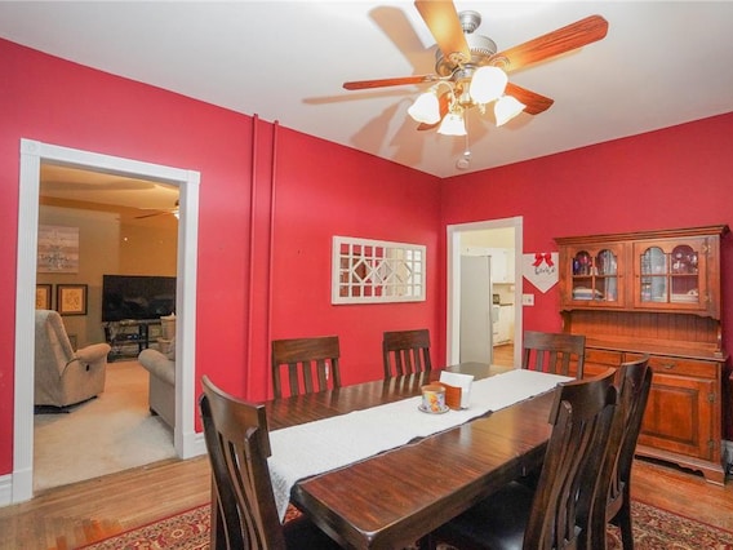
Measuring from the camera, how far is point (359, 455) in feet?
4.21

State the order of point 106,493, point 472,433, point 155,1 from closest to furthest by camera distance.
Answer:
point 472,433
point 155,1
point 106,493

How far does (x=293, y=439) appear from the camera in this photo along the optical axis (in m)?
1.41

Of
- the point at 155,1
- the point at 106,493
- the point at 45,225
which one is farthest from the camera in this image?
the point at 45,225

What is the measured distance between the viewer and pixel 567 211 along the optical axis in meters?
3.72

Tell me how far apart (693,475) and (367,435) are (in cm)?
267

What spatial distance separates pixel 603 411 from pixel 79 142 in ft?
9.89

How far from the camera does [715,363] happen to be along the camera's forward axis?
260 centimetres

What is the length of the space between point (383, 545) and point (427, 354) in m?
1.82

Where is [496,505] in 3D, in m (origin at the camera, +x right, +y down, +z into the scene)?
(0.49, 0.88, 1.49)

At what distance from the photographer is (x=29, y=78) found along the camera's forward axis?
2248 millimetres

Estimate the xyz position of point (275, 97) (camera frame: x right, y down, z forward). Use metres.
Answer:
(-0.65, -1.27, 2.81)

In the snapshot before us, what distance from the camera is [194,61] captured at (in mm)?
2363

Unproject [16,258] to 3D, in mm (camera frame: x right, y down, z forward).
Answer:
(-1965, -91, 2215)

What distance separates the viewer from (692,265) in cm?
286

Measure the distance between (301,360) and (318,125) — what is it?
2067 millimetres

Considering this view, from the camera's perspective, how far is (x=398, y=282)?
4271 millimetres

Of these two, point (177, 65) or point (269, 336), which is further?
point (269, 336)

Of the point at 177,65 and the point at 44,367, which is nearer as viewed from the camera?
the point at 177,65

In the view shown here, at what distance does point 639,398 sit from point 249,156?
2.95 meters

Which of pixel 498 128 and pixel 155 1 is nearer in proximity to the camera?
pixel 155 1

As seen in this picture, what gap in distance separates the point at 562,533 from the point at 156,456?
276cm

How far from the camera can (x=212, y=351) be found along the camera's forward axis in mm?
2932
